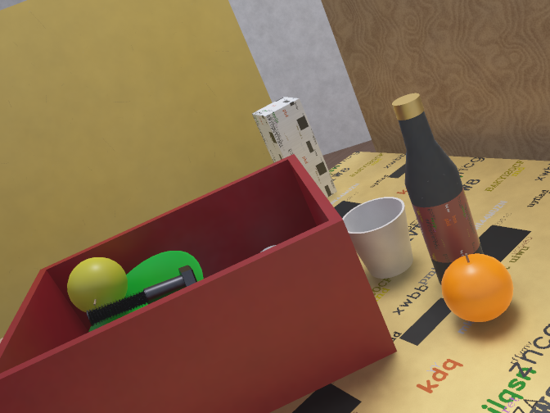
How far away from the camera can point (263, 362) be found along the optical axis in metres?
0.576

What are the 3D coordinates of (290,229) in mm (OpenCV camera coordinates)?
(23, 32, 803)

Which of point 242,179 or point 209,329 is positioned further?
point 242,179

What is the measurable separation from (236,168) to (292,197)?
0.572m

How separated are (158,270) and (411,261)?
33.2cm

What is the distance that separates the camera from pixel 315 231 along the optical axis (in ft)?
1.765

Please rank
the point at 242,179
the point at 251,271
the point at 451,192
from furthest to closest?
the point at 242,179 → the point at 451,192 → the point at 251,271

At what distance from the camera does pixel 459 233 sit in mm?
613

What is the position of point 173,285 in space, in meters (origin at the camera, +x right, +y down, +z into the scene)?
(-0.115, 0.090, 0.642)

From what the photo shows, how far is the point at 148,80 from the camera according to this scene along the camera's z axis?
120.5 cm

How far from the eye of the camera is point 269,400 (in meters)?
0.593

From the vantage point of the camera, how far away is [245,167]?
4.441 feet

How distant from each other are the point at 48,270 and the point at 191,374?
1.014 ft

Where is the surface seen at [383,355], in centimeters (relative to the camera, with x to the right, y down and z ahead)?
(11.7, 16.0, 59.7)

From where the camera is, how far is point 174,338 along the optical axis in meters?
0.551

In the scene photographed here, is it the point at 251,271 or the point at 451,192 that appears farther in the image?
the point at 451,192

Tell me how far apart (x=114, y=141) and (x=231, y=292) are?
2.406ft

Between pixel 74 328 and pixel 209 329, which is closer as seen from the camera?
pixel 209 329

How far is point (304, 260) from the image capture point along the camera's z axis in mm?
544

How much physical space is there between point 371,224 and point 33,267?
27.92 inches

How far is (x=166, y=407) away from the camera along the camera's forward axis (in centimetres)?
57.6

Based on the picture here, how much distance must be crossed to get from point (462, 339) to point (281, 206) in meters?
0.318

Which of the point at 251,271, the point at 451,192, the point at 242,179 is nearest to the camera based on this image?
the point at 251,271
